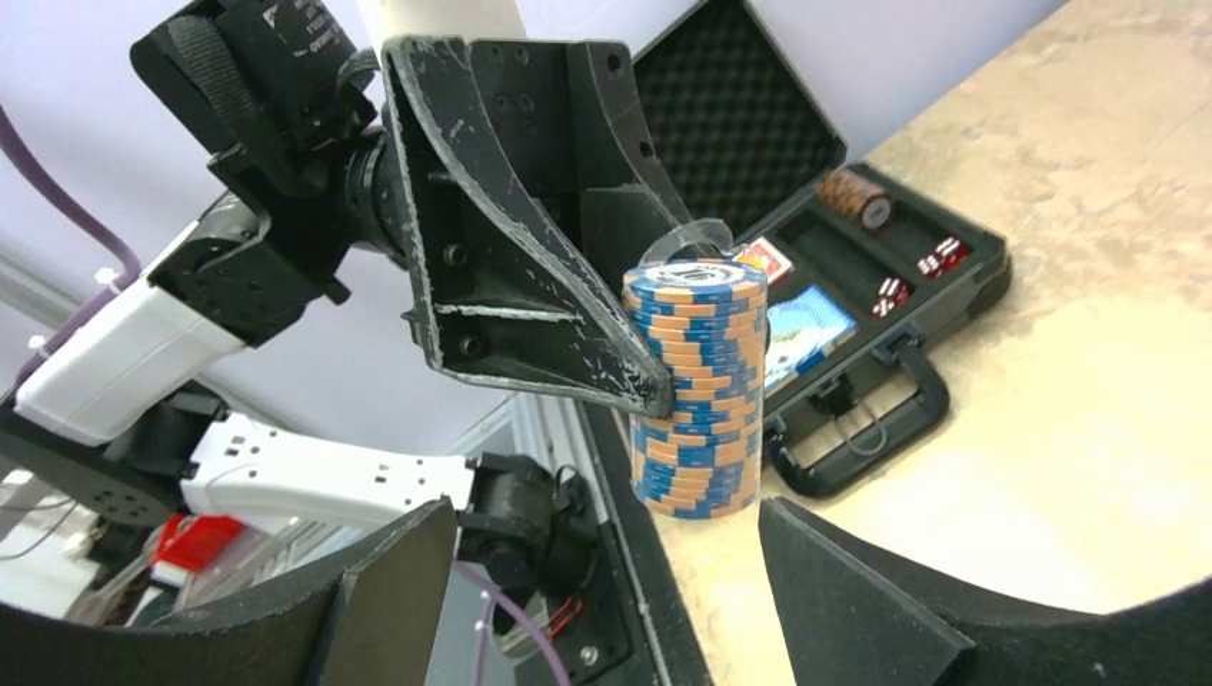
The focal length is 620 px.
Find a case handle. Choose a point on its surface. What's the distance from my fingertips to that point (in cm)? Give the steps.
Where the fingertips would meet: at (606, 503), depth ~ 14.6 cm
Case handle: at (911, 420), depth ~ 44.8 cm
Forward = object depth - fingertip depth = 44.8 - 14.6 = 30.2 cm
Right of the fingertips ~ 21.6 cm
Down from the fingertips ~ 1.5 cm
Straight-line distance = sqrt(forward**2 + right**2 + down**2) = sqrt(30.2**2 + 21.6**2 + 1.5**2) = 37.2 cm
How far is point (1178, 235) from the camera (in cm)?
43.3
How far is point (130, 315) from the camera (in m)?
0.310
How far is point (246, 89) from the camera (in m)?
0.216
